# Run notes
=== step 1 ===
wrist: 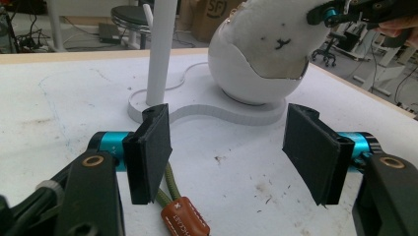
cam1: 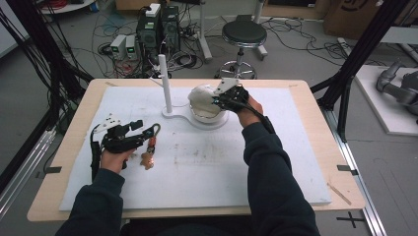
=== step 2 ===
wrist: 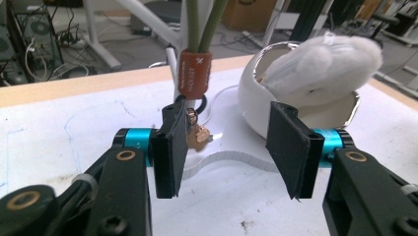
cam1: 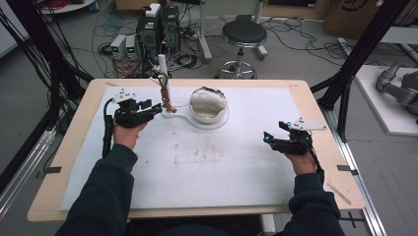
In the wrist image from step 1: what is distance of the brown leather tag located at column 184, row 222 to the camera It's about 15.0cm away.
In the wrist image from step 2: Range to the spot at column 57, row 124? I'd estimate 25.0cm.
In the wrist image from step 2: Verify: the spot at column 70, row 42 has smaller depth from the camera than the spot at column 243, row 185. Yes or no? No.
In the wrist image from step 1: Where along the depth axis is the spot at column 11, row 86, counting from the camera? About 23.7cm.
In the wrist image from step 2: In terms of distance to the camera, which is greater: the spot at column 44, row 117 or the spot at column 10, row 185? The spot at column 44, row 117, it's more distant.
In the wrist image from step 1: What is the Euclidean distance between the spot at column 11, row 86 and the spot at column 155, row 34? Close to 17.6cm.
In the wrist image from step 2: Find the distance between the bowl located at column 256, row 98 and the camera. I'd estimate 22.7cm.
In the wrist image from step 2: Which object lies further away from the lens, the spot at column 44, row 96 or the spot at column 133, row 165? The spot at column 44, row 96, I'd say.
